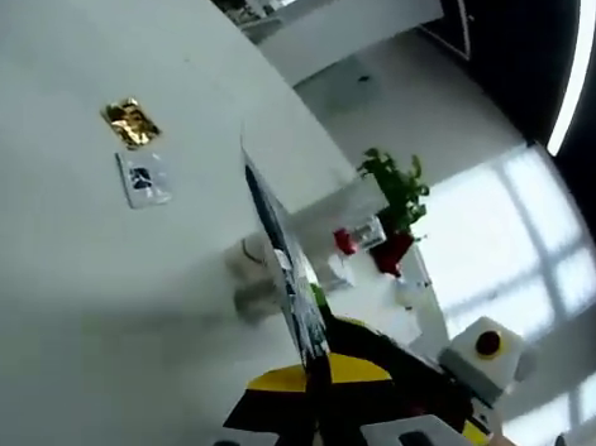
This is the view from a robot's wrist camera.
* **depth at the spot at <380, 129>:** 111.3 in
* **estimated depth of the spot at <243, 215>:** 15.0 in
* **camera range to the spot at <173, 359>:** 7.3 in
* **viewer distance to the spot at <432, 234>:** 90.5 in
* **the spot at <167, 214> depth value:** 9.9 in
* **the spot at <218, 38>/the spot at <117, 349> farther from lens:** the spot at <218, 38>
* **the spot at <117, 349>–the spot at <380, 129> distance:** 122.4 in
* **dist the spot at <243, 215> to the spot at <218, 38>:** 22.7 in
